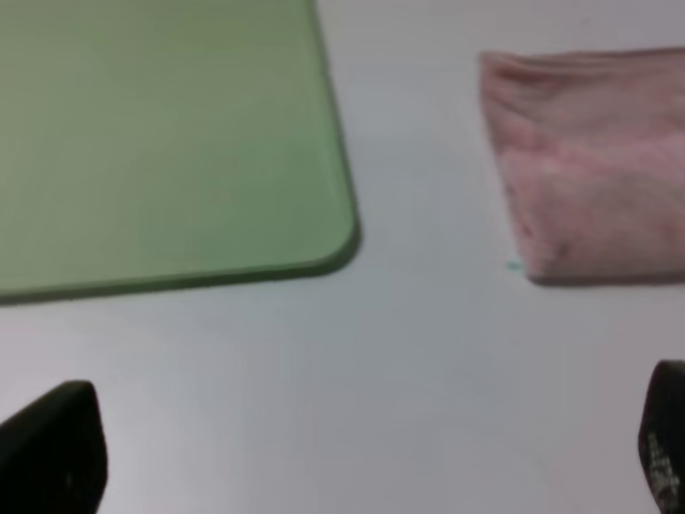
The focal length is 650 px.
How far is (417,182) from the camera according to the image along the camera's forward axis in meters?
0.448

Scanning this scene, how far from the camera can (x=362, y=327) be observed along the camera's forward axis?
0.390m

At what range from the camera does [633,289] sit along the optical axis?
0.406 metres

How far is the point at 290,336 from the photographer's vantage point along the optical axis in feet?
1.266

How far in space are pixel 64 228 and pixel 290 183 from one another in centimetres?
14.7

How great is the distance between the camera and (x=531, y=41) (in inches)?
20.58

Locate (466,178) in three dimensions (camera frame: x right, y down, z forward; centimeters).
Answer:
(8.6, -5.2, 45.0)

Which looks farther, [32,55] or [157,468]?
[32,55]

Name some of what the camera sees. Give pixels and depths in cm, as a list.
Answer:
- tray (162, 127): 46.5 cm

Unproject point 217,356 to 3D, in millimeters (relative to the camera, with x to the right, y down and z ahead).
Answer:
(-72, 60, 379)

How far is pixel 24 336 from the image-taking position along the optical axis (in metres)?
0.384

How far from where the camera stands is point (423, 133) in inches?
18.53

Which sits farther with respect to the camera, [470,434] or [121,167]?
[121,167]

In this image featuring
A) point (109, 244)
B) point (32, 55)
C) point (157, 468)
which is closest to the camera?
point (157, 468)

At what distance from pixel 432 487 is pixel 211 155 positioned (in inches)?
10.20

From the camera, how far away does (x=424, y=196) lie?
17.37 inches

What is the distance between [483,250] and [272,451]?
0.181 metres

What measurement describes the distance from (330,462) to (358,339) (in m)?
0.072
